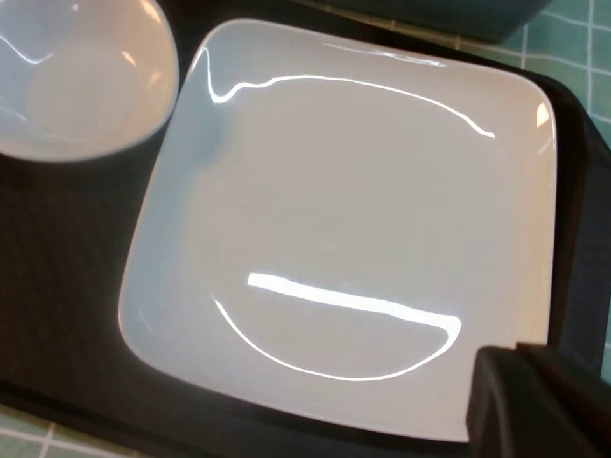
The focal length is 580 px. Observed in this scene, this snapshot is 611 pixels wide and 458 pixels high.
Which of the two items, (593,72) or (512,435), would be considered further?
(593,72)

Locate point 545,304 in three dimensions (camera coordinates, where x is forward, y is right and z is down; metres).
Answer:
(0.337, 0.139, 0.044)

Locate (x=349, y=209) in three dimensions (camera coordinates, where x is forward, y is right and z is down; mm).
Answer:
(365, 28, -12)

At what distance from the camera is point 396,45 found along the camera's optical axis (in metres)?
0.40

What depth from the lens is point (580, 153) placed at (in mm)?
367

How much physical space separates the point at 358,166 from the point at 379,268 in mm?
70

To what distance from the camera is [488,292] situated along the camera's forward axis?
351 millimetres

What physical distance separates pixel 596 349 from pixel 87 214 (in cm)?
30.6

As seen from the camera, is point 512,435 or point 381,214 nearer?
point 512,435

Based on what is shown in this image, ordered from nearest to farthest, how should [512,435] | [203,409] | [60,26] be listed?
[512,435] → [203,409] → [60,26]

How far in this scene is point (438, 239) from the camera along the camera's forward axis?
0.36 metres

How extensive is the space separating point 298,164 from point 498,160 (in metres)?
0.13

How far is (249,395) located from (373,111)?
0.657 ft

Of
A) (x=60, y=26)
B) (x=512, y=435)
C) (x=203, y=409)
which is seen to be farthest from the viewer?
(x=60, y=26)

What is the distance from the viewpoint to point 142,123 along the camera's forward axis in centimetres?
35.6

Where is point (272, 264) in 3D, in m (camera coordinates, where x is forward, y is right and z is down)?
(0.350, -0.020, 0.022)

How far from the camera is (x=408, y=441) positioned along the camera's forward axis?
319 millimetres

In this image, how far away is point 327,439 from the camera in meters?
0.32

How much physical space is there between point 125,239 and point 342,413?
0.17 meters

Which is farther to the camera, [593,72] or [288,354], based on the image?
[593,72]

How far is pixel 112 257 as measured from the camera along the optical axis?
347 mm

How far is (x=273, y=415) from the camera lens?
12.61 inches

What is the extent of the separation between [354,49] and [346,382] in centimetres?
21.4
